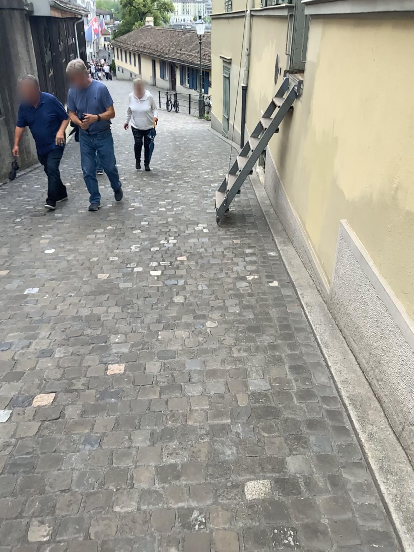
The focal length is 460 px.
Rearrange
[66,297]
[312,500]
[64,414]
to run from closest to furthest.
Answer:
[312,500]
[64,414]
[66,297]

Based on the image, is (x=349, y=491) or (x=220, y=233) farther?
(x=220, y=233)

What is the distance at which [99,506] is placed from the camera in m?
1.63

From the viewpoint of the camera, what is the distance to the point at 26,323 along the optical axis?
2975 mm

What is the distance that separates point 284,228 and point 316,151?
4.10 feet

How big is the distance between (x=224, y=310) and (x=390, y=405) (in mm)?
1373

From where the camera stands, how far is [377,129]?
84.4 inches

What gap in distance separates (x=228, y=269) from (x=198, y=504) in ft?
7.59

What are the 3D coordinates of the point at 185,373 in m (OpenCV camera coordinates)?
(-0.11, 0.54, 2.40)

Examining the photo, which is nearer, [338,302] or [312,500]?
[312,500]

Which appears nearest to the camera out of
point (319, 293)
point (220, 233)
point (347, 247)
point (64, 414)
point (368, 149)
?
point (64, 414)

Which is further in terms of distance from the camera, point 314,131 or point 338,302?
point 314,131

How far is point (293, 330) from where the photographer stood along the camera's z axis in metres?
2.82

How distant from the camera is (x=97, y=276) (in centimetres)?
371

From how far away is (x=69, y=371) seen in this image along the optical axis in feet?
8.05

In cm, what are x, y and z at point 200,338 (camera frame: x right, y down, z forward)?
(-3, 41, 273)

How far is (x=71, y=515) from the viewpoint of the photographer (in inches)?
63.1

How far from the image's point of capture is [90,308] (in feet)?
10.3

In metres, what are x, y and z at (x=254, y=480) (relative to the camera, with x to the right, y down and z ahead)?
(0.18, 0.79, 1.72)

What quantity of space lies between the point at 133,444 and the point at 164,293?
1530 mm

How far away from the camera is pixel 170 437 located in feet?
6.42

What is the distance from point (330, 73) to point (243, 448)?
250 cm

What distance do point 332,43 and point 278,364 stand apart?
214cm
